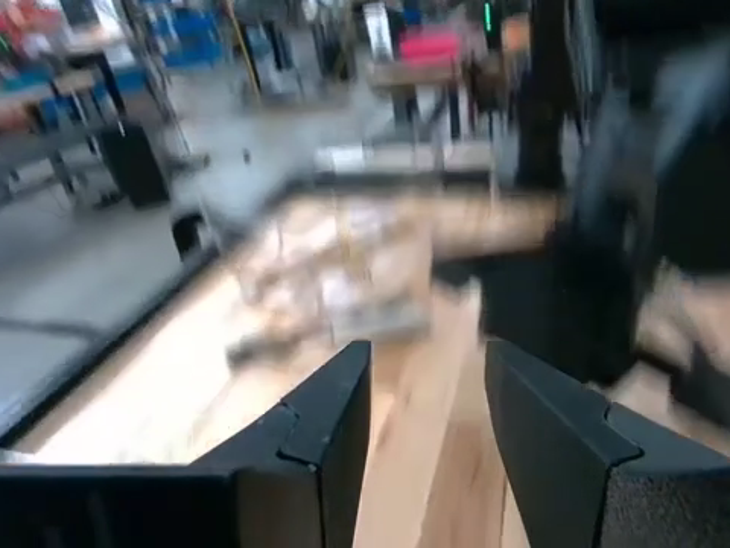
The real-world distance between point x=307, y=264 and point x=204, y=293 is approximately 12 cm.
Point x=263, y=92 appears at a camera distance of 536 cm.
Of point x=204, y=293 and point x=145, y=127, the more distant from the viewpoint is point x=145, y=127.
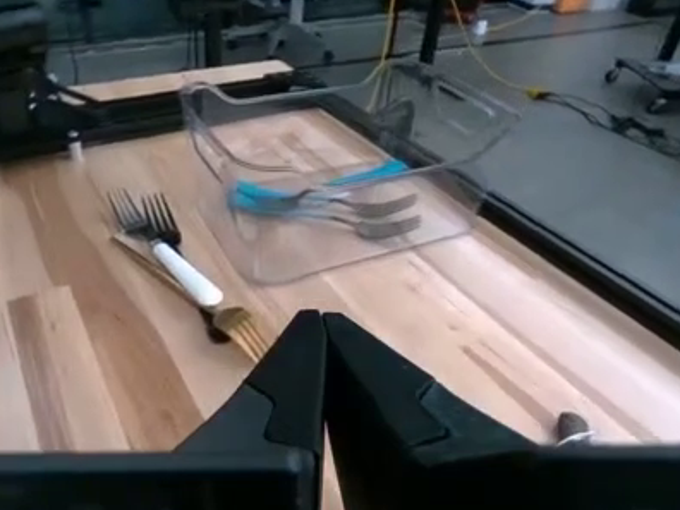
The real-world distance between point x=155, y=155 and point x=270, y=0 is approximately 307 cm.
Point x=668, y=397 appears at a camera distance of 39 cm.
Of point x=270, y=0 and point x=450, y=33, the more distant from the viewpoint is point x=450, y=33.
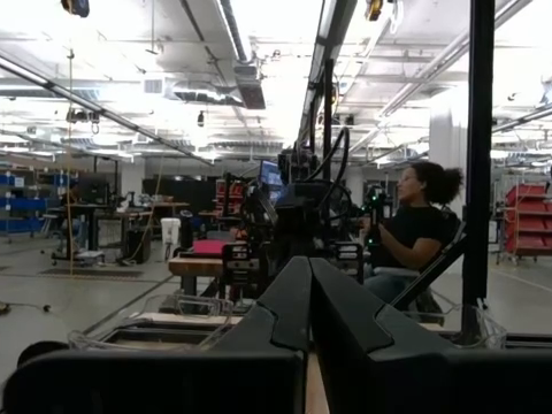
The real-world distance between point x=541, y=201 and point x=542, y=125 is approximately 110 cm.
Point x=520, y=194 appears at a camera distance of 542 cm.
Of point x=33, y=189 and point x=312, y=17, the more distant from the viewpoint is point x=33, y=189.
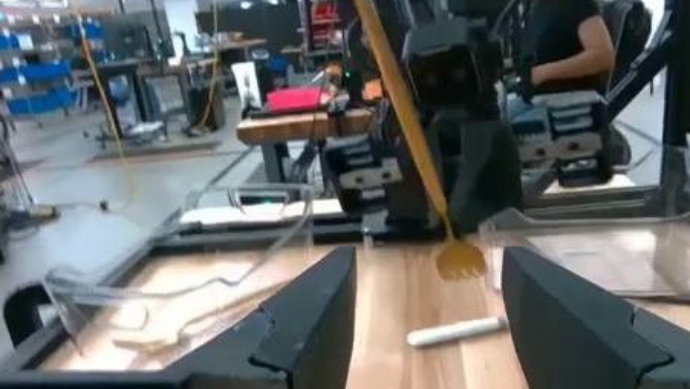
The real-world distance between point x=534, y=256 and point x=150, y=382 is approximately 8 cm.
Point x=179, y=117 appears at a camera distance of 558 cm.
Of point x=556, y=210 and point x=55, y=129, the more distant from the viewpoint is point x=55, y=129.
